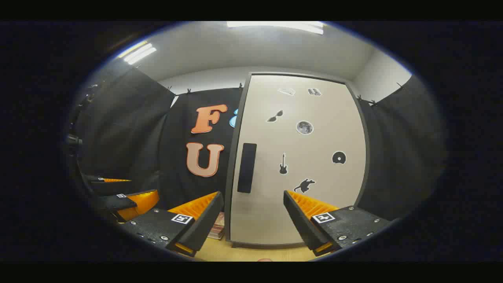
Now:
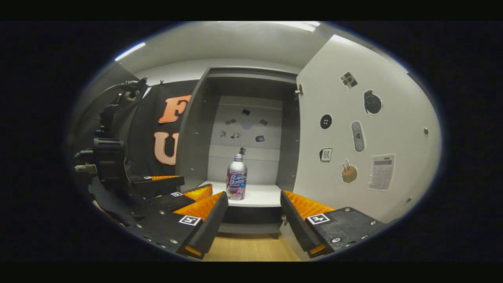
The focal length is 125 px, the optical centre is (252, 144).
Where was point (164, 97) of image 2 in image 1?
[194, 107]
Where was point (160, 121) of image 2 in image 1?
[193, 132]
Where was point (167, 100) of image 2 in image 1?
[198, 110]
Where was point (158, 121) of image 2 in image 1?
[191, 131]
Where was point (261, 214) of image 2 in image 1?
hidden
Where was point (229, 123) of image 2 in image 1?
hidden
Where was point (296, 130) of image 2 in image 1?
hidden
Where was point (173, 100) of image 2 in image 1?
[205, 110]
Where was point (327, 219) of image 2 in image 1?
on the gripper
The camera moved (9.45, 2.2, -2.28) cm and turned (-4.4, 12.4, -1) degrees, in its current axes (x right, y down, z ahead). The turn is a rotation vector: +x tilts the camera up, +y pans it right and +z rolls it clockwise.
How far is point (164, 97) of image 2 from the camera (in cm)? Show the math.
Same point in image 1: (194, 107)
Lens distortion: too large to triangulate
Depth ≈ 85.3 cm
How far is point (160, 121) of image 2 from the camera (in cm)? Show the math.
Same point in image 1: (193, 132)
Lens distortion: too large to triangulate
Depth ≈ 81.1 cm
